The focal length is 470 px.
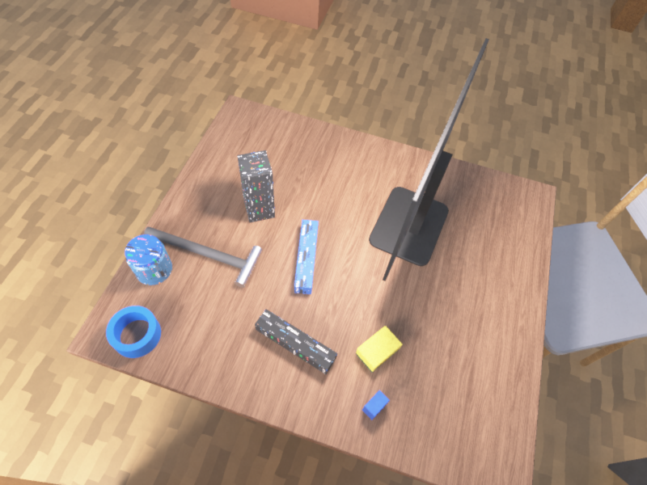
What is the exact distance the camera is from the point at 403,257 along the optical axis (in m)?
1.215

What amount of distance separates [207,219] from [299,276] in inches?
12.31

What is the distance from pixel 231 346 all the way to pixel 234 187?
1.508ft

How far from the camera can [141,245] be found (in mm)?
1080

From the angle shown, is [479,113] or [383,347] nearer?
[383,347]

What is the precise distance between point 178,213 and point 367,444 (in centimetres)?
75.1

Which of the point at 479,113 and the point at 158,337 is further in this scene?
the point at 479,113

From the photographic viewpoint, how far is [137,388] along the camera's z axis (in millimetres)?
1758

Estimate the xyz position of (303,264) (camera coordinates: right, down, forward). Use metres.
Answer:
(-0.049, 0.055, 1.156)

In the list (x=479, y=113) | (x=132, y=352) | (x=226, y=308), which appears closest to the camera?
(x=132, y=352)

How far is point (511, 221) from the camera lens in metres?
1.306

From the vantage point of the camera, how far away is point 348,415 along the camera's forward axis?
101.4 centimetres

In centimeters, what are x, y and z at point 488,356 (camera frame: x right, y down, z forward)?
(39.2, 27.1, 110.1)

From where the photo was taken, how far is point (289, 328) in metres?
1.067

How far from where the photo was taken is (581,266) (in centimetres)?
161.1

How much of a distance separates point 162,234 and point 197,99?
5.205ft

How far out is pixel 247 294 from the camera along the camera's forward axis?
1.146m

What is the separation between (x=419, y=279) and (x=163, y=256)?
633mm

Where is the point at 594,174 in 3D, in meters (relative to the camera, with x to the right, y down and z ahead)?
(1.428, -0.360, 2.447)

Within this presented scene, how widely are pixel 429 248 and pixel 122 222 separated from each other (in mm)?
1499

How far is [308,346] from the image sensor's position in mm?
1048

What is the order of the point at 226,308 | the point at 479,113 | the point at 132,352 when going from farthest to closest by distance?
the point at 479,113
the point at 226,308
the point at 132,352
